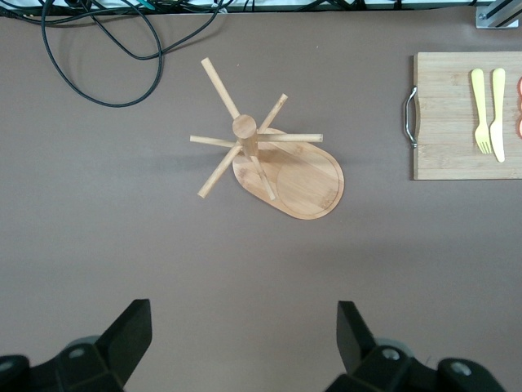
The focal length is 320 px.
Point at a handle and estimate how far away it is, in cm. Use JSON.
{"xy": [477, 73], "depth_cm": 58.6}
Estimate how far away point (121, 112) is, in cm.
60.4
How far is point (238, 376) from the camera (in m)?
0.622
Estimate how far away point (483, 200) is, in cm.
61.6
